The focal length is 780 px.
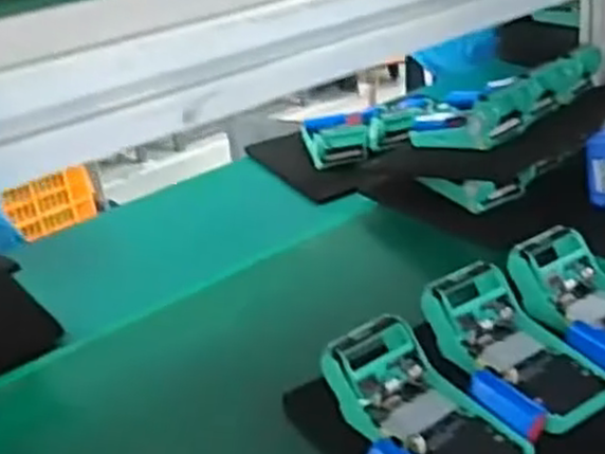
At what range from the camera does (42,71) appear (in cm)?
29.0

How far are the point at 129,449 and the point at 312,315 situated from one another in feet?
0.813

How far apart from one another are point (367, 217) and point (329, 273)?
0.091m

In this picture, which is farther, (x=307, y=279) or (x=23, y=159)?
(x=307, y=279)

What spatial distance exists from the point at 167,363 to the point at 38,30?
2.114 ft

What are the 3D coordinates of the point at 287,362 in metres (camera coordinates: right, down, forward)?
(-0.017, 0.159, 0.936)

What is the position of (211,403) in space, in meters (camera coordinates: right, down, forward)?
(-0.102, 0.200, 0.912)

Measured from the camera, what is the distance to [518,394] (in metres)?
0.603

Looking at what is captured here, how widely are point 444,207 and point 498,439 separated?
547 millimetres

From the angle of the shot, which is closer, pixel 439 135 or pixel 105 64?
pixel 105 64

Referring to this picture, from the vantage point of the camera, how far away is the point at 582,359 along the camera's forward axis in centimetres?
64.2

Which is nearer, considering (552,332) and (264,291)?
(552,332)

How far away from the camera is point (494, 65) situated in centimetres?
166.4

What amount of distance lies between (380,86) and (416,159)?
0.910 meters

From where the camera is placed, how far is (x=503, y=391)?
1.998ft

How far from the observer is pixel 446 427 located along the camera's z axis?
60.5 cm

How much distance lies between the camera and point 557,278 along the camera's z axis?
724 millimetres

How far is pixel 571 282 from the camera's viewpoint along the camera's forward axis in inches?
28.76

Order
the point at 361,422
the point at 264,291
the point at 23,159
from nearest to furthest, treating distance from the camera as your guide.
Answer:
the point at 23,159, the point at 361,422, the point at 264,291

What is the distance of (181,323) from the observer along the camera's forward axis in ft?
2.934

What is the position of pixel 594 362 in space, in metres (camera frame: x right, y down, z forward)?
(0.244, 0.113, 0.634)

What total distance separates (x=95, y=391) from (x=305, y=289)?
25.3 cm

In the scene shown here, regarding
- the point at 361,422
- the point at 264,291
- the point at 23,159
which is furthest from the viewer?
the point at 264,291
